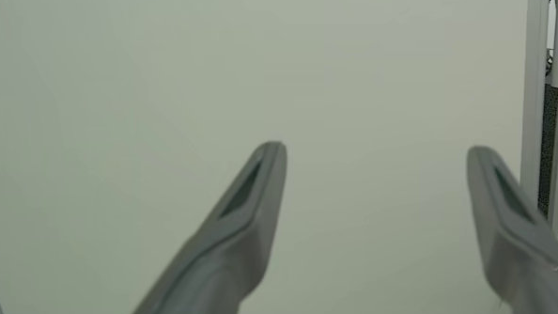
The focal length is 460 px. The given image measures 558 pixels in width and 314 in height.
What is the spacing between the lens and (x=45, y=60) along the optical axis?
0.795 m

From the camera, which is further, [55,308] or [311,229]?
[55,308]

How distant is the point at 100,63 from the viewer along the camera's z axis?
773 mm

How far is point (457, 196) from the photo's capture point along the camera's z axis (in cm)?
70.5

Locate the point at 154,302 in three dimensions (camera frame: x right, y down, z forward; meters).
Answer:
(-0.018, 0.022, 0.075)

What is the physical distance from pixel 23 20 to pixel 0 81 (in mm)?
112

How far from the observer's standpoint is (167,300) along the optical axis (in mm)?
74

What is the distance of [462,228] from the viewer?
72.0cm

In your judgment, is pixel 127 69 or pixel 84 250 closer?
pixel 127 69

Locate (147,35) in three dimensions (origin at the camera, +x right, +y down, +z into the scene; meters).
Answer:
(-0.195, -0.183, 0.740)

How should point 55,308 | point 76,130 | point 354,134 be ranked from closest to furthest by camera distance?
point 354,134 → point 76,130 → point 55,308

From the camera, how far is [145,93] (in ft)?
2.535

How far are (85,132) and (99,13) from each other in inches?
7.63

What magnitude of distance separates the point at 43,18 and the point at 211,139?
309 mm

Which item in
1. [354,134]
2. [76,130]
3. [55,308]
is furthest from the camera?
[55,308]

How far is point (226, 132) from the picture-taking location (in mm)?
762

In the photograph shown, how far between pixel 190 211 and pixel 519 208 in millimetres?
769

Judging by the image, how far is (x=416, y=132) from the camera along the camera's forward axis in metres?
0.687

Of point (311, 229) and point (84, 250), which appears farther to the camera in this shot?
point (84, 250)

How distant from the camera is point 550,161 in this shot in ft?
2.186

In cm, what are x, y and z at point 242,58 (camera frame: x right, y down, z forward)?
(-5.4, -14.8, 71.5)

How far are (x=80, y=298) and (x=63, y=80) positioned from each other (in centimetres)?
40.7

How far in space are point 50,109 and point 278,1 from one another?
0.415 metres
